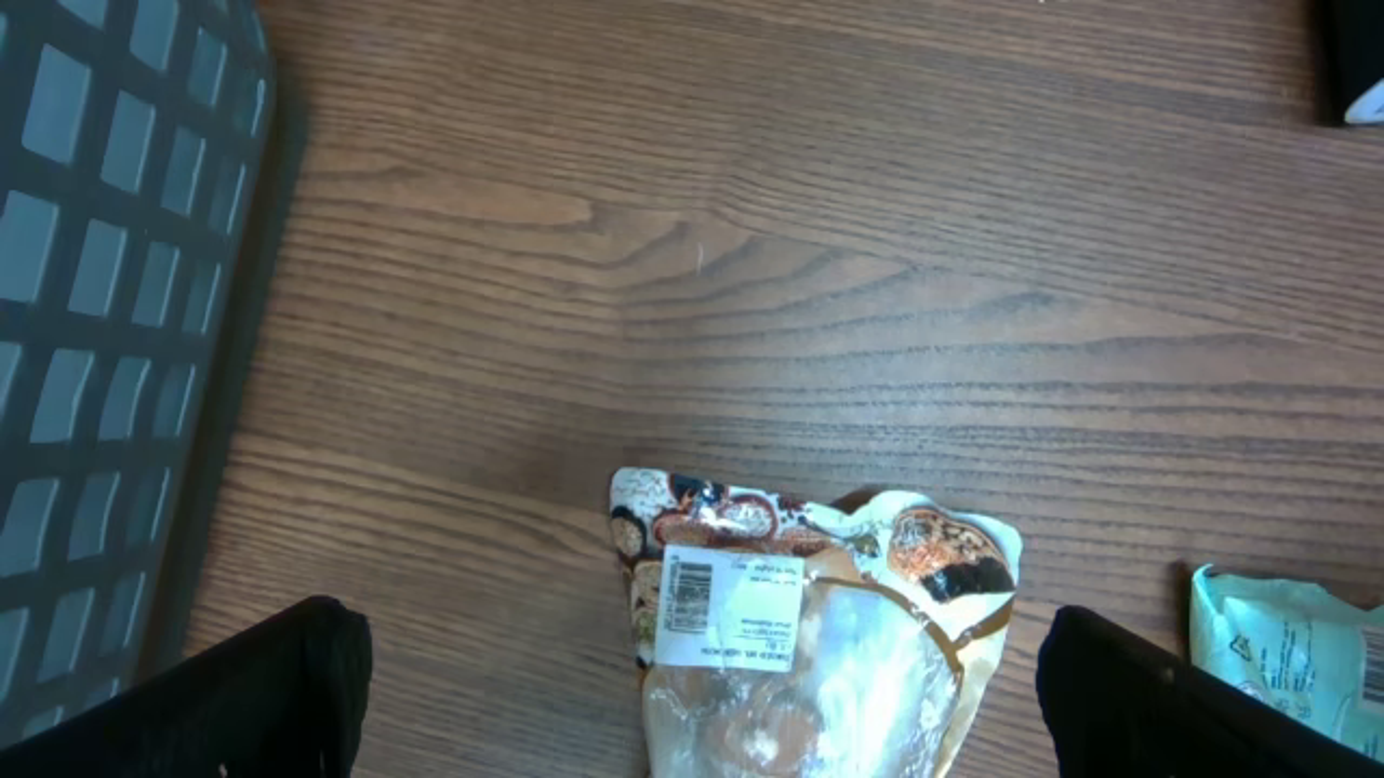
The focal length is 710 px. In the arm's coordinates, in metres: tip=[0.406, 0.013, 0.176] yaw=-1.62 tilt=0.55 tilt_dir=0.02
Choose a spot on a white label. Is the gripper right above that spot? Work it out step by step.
White label: at (727, 593)
Where the gripper would land: (710, 525)
Error right in the image ≈ 0.006 m
Error up in the image ≈ -0.022 m
Image right, in the arm's axes = (cos(yaw), sin(yaw)) = (cos(-1.62), sin(-1.62)) = (-0.049, -0.999)
Image up, in the arm's axes = (-sin(yaw), cos(yaw)) = (0.999, -0.049)
Move = error right × image right + error up × image up = 0.006 × (-0.049, -0.999) + (-0.022) × (0.999, -0.049) = (-0.022, -0.005) m
New position = tip + move = (0.406, 0.013) + (-0.022, -0.005) = (0.384, 0.008) m
Length of the move = √((-0.022)² + (-0.005)²) = 0.023 m
Lined up (within 0.02 m)? 0.023 ≥ 0.02, so no
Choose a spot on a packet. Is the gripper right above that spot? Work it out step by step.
Packet: at (818, 614)
Where the gripper would land: (710, 525)
Error right in the image ≈ 0.039 m
Error up in the image ≈ -0.030 m
Image right, in the arm's axes = (cos(yaw), sin(yaw)) = (cos(-1.62), sin(-1.62)) = (-0.049, -0.999)
Image up, in the arm's axes = (-sin(yaw), cos(yaw)) = (0.999, -0.049)
Move = error right × image right + error up × image up = 0.039 × (-0.049, -0.999) + (-0.030) × (0.999, -0.049) = (-0.032, -0.037) m
New position = tip + move = (0.406, 0.013) + (-0.032, -0.037) = (0.374, -0.024) m
Length of the move = √((-0.032)² + (-0.037)²) = 0.049 m
Lined up (within 0.02 m)? 0.049 ≥ 0.02, so no
